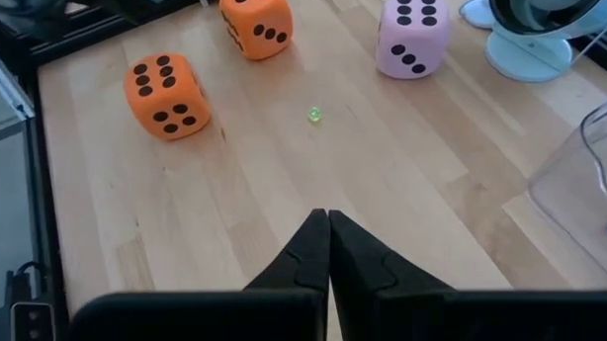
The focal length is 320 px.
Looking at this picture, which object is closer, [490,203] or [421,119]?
[490,203]

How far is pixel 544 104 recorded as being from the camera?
405mm

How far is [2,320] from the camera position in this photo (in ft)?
0.924

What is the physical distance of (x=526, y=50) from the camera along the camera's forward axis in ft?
1.400

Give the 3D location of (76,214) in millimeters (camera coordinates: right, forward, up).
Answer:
(-286, 396, -56)

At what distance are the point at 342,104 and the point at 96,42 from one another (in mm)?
443

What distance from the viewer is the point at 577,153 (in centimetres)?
37.2

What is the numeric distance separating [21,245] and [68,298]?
0.096m

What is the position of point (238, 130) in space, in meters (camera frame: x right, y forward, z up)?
(-0.087, 0.429, 0.053)

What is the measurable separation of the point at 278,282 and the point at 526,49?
1.666 feet

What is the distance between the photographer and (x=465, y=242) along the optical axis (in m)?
0.338

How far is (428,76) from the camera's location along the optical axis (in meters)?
0.441

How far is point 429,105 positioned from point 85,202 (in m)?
0.462

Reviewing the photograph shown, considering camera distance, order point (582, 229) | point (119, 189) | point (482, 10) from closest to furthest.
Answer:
point (582, 229) → point (119, 189) → point (482, 10)

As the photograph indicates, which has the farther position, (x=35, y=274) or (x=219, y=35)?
(x=219, y=35)

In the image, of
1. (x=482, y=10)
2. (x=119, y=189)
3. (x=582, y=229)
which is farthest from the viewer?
(x=482, y=10)

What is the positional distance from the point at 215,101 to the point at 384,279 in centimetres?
43.7

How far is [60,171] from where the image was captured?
43.0 cm

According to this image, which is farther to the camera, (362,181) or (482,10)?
(482,10)

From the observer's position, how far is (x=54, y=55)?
0.531 m

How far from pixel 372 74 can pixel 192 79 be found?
9.54 inches

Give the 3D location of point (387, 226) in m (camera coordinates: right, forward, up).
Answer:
(0.092, 0.353, -0.062)

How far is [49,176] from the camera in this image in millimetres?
428
